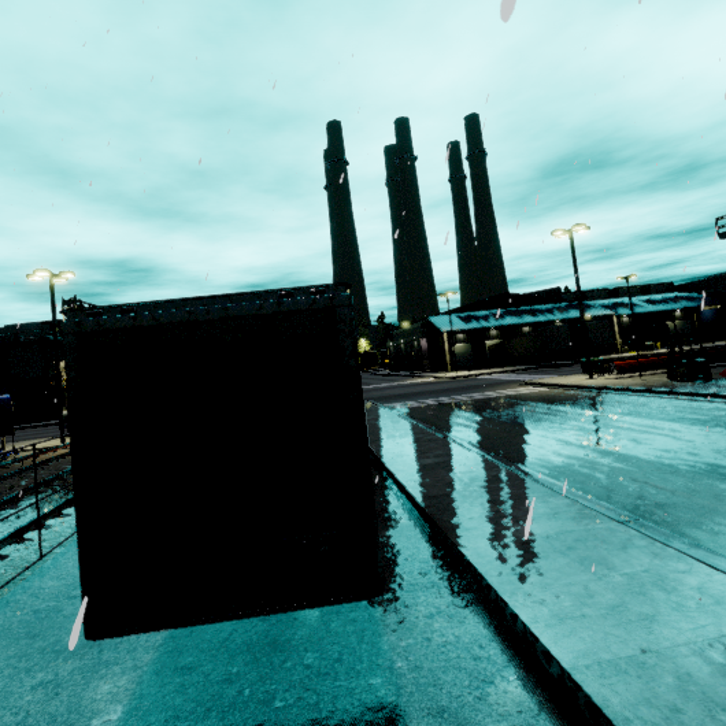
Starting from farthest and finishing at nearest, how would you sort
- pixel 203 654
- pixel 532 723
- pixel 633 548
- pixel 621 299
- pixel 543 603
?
pixel 621 299 > pixel 633 548 > pixel 203 654 > pixel 543 603 > pixel 532 723

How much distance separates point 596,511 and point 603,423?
9562 mm

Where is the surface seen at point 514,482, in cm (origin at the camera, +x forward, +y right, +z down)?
(937, 310, 244)

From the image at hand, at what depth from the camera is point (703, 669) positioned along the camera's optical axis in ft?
12.9

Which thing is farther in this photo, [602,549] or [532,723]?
[602,549]

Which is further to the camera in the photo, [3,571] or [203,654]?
[3,571]

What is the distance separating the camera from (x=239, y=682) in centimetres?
491

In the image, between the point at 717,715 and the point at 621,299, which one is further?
the point at 621,299

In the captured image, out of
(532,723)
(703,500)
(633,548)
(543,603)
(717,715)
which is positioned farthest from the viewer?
(703,500)

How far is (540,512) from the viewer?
762cm

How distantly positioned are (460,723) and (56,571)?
7334mm

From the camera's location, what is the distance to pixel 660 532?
645 centimetres

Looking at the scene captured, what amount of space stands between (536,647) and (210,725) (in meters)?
3.24

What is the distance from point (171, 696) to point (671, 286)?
9423cm

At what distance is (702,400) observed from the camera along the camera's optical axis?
1829 cm

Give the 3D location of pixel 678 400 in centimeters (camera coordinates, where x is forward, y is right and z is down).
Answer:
(1906, 1314, 151)

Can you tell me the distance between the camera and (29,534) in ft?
29.5

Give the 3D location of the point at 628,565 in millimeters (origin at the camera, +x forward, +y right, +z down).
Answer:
(5701, 3237, 2459)

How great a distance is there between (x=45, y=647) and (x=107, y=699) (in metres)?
1.80

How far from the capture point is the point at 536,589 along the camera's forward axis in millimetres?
5336

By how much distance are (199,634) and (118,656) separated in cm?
95

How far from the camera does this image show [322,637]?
5.57 meters

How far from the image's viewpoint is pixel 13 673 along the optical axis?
5402mm
